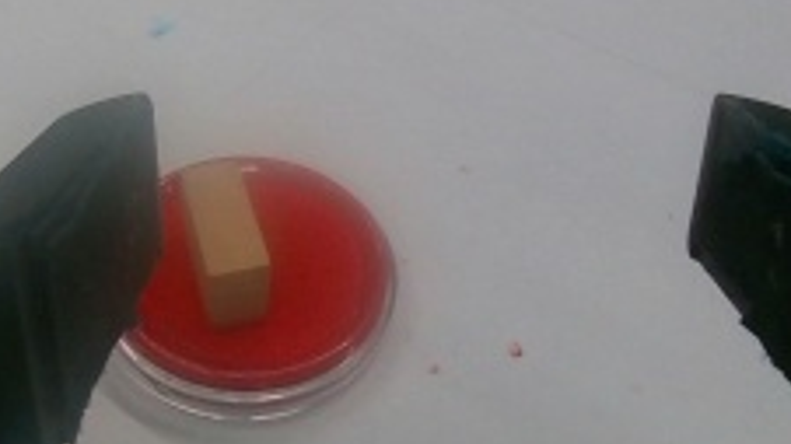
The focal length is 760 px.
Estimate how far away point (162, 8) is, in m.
0.312
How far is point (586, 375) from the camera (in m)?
0.213
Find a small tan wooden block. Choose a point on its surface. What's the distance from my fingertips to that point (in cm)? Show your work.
Where the fingertips would meet: at (426, 162), depth ~ 11.2 cm
Small tan wooden block: at (229, 253), depth ~ 17.8 cm
Forward = object depth - fingertip depth = 17.8 - 11.2 = 6.6 cm
Right of the fingertips ~ -4.1 cm
Down from the fingertips ~ 2.5 cm
Distance = sqrt(forward**2 + right**2 + down**2) = sqrt(6.6**2 + (-4.1)**2 + 2.5**2) = 8.2 cm
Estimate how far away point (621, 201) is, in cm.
27.0
